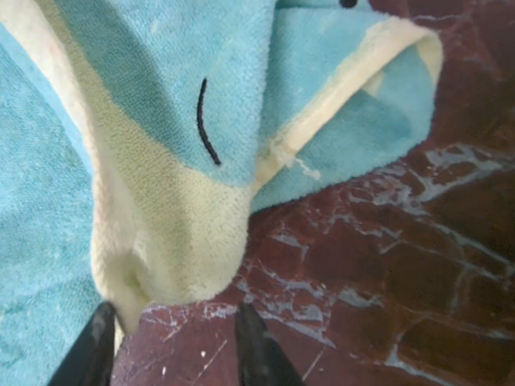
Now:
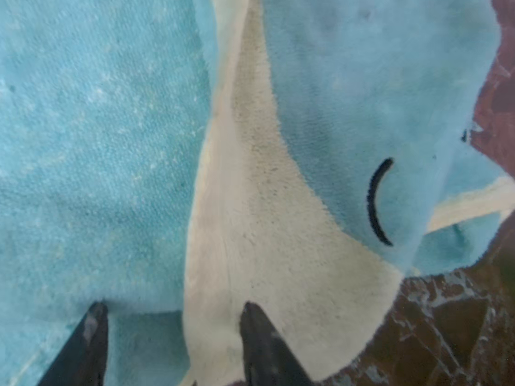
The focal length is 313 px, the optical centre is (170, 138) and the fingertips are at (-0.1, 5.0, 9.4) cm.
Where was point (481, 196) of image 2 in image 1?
[361, 59]
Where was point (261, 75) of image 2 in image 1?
[77, 60]
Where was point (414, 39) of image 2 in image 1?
out of view
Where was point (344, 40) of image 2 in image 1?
out of view
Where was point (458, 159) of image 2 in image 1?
[320, 33]
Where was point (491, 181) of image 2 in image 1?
[363, 36]
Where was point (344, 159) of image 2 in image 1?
[174, 98]
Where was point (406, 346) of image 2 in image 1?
[397, 257]
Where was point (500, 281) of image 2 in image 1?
out of view
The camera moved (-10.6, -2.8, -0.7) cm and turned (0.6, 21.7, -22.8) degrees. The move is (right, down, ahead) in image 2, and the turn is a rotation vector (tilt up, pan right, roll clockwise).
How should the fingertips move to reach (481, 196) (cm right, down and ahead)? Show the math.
Match in image 1: (361, 59)
Lens distortion: small
Without the rotation = (361, 59) rotated by (-0.6, -21.7, 22.8) degrees = (238, 121)
Shift in x = 238 - 481 = -243 px
Pixels from centre = 238 - 170 = 68 px
Depth = (focal length · move right - pixels from centre · move ahead) / shift = (313 · (-10.6) - 68 · (-0.7)) / (-243) = (-3317.8 - (-47.6)) / (-243) = -3270.2 / (-243) = 13.5 cm
Right of the camera ≈ 13.4 cm
Down from the camera ≈ 2.3 cm
From the fingertips = (right, down, depth) - fingertips = (13.4, 2.3, 13.5) - (-0.1, 5.0, 9.4) = (13.5, -2.7, 4.1) cm
Between the fingers? no
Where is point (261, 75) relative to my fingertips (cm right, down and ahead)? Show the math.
Match in image 1: (77, 60)
Lens distortion: small
Without the rotation = (77, 60) rotated by (-0.6, -21.7, 22.8) degrees = (-23, -13)
Shift in x = -23 - 261 = -284 px
Pixels from centre = -23 - 170 = -193 px
Depth = (focal length · move right - pixels from centre · move ahead) / shift = (313 · (-10.6) - (-193) · (-0.7)) / (-284) = (-3317.8 - 135.1) / (-284) = -3452.9 / (-284) = 12.2 cm
Right of the camera ≈ 3.5 cm
Down from the camera ≈ -2.3 cm
From the fingertips = (right, down, depth) - fingertips = (3.5, -2.3, 12.2) - (-0.1, 5.0, 9.4) = (3.6, -7.3, 2.8) cm
Between the fingers? no
